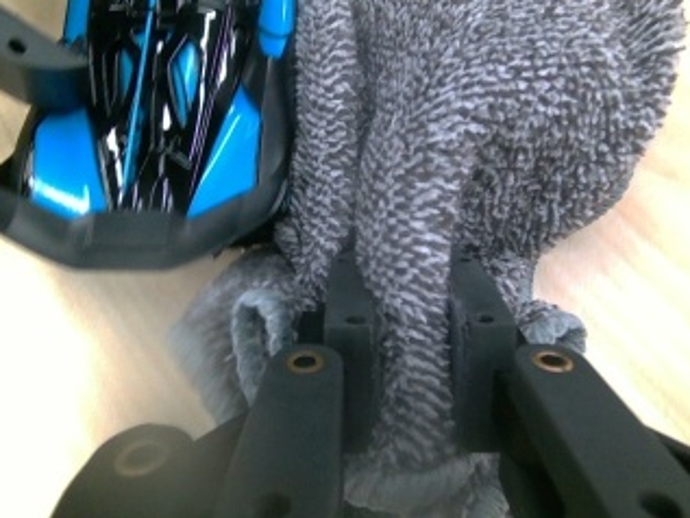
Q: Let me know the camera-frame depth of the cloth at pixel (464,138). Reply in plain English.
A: Measured from the camera, the cloth at pixel (464,138) is 7.9 cm away.
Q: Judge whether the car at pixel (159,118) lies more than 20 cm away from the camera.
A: no
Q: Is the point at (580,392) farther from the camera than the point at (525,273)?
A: no
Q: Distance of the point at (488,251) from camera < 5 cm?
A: no
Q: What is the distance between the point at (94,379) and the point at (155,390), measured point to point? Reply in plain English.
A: The Euclidean distance from the point at (94,379) to the point at (155,390) measures 1.6 cm.
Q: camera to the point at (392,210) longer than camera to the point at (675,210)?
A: no
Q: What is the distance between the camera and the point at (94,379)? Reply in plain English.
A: The camera sees the point at (94,379) at a depth of 12.1 cm.
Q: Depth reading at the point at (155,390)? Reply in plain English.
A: The camera sees the point at (155,390) at a depth of 11.9 cm.
